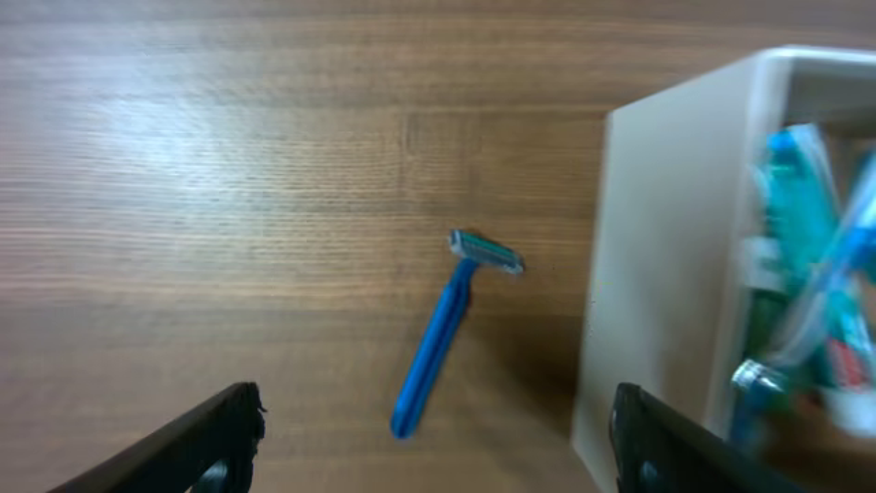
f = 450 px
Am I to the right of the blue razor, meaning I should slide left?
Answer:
no
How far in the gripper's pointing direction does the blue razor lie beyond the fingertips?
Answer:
13.7 cm ahead.
